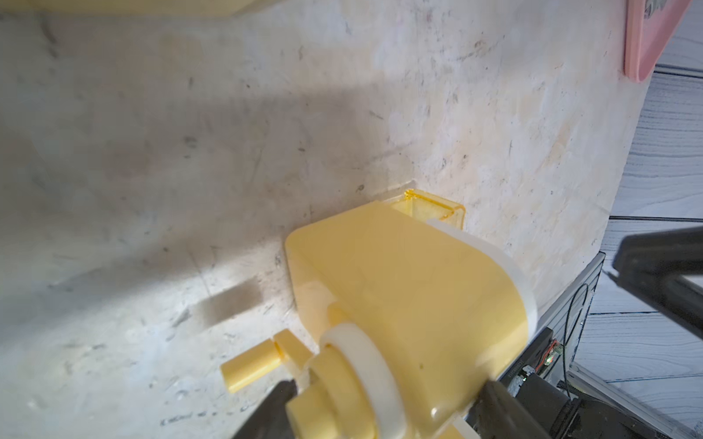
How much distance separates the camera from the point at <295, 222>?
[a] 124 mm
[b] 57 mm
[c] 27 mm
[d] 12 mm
a
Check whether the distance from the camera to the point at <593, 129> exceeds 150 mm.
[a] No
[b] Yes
b
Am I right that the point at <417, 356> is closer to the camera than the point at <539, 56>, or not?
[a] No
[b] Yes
b
